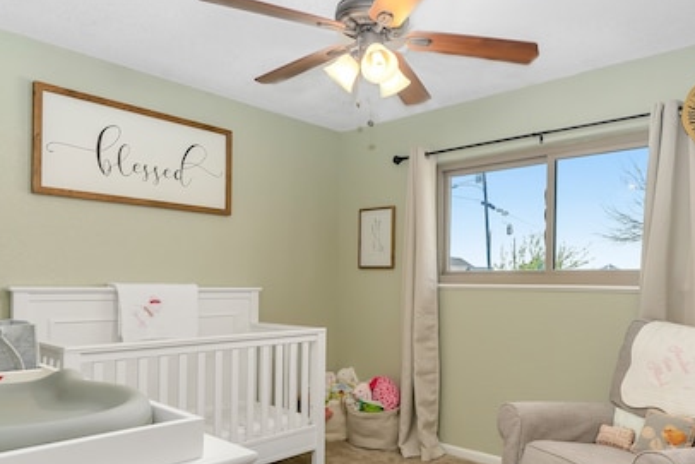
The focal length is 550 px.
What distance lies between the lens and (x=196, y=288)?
10.4 feet

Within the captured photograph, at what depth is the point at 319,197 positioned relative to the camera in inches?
159

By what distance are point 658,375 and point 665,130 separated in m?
1.13

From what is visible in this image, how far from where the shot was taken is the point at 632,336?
2.30 metres

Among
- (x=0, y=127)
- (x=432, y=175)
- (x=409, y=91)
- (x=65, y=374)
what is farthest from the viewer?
(x=432, y=175)

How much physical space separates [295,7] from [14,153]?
1.50 meters

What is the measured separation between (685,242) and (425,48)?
4.99 ft

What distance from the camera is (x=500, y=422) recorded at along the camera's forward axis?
216cm

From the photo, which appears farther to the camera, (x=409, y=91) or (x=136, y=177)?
(x=136, y=177)

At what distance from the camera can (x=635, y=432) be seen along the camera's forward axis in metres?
2.05

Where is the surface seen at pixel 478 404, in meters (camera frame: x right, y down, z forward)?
(0.78, 1.03, 3.16)

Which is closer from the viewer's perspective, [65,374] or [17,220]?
[65,374]

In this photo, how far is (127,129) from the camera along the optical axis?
10.2ft

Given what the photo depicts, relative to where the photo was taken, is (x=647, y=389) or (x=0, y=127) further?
(x=0, y=127)

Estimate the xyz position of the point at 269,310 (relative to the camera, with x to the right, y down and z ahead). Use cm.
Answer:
(-50, 53, 370)

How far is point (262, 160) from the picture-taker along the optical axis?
3721mm

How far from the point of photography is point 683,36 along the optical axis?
7.88 ft

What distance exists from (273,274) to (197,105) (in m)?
1.15

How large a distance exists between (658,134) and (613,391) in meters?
1.22

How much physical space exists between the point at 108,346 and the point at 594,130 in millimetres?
2504

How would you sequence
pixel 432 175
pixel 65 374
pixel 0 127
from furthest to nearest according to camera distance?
pixel 432 175 > pixel 0 127 > pixel 65 374

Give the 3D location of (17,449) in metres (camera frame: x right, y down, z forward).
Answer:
(-0.35, 0.24, 0.63)

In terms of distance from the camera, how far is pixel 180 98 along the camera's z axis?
3.35 m
